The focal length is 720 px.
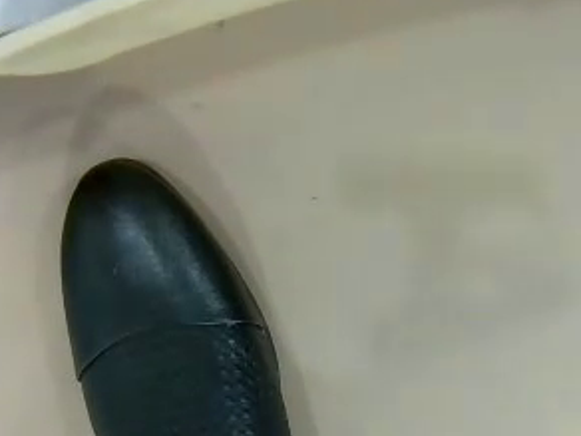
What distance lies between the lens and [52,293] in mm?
317

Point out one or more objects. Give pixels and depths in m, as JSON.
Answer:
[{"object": "loose shoe", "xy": [192, 413], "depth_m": 0.262}]

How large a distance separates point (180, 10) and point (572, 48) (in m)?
0.169

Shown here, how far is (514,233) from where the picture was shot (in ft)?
0.988

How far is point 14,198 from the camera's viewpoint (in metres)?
0.308

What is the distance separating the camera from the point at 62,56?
0.671 ft

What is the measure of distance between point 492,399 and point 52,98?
239 millimetres

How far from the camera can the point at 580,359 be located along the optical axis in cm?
31.3

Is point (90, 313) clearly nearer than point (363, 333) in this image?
Yes

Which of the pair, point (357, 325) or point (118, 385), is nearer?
point (118, 385)

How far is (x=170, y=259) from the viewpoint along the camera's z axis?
27.0cm

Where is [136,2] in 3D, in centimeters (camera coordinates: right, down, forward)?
(-3.9, -5.4, 17.4)

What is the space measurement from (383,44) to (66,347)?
19.4 cm

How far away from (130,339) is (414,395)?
13.3cm

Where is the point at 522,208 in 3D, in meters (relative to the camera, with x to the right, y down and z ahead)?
(0.099, -0.005, 0.299)

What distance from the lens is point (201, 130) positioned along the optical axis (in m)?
0.298

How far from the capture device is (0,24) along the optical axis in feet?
0.583
